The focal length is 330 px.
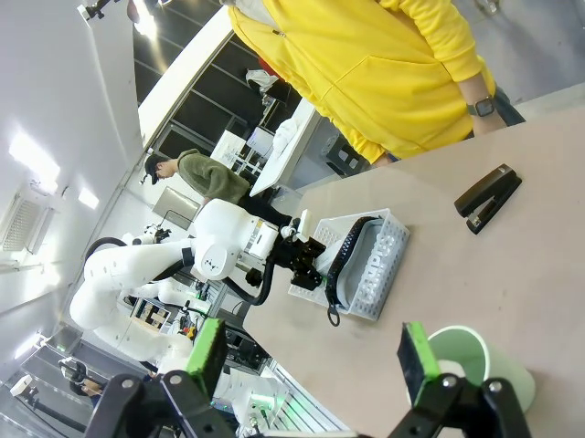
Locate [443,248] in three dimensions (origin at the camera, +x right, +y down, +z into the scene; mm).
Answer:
(284, 35, 559)

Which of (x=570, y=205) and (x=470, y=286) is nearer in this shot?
(x=570, y=205)

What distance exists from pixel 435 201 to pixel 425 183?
7.6 centimetres

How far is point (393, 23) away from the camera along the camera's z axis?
540 millimetres

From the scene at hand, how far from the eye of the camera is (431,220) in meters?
0.631

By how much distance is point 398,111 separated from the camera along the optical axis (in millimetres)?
682

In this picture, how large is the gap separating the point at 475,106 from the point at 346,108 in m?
0.301

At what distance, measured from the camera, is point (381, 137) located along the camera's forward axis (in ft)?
2.563

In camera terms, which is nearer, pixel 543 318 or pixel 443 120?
pixel 543 318

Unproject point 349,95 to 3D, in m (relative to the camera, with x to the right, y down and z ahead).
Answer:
(0.141, -0.303, 0.702)

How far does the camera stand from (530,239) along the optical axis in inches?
14.82

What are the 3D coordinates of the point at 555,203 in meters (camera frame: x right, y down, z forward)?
(0.367, -0.035, 0.350)

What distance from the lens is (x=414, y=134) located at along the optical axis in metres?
0.721

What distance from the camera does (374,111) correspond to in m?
0.709

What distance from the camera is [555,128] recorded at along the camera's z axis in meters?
0.379

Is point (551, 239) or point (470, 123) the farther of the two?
point (470, 123)

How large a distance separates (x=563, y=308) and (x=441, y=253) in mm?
284

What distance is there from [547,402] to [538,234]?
0.225 m

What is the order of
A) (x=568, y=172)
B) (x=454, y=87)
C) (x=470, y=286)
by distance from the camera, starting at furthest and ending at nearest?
(x=454, y=87)
(x=470, y=286)
(x=568, y=172)

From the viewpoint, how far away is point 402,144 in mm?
775

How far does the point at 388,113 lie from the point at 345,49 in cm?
17.4

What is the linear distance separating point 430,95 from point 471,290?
0.418 metres

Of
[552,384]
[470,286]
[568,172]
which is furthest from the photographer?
[470,286]
